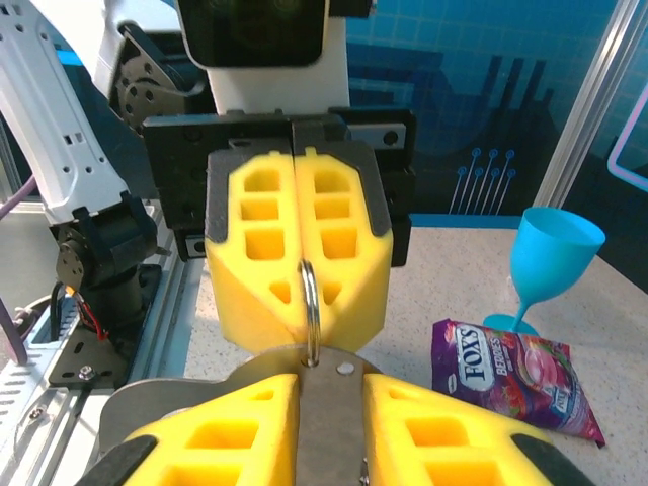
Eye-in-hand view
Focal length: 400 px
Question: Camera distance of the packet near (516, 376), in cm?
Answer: Approximately 41.8 cm.

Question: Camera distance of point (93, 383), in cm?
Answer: Approximately 38.2 cm.

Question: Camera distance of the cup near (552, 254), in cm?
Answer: Approximately 40.9 cm.

